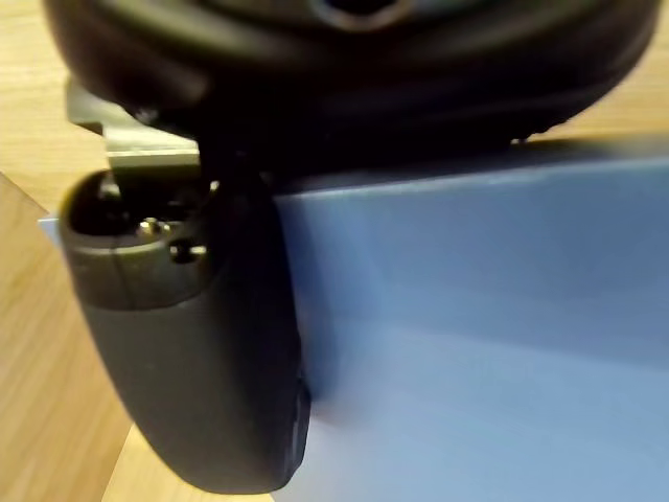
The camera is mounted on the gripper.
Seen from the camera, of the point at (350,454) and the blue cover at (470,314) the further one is the point at (350,454).
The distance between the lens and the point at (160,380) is fifty-eight millimetres.
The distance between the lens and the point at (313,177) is sixty-seven millimetres.
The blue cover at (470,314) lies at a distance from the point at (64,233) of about seventy-six millimetres.
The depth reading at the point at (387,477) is one hundred thirteen millimetres.
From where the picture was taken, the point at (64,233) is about forty-nine millimetres away.
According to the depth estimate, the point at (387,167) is sixty-two millimetres from the camera.
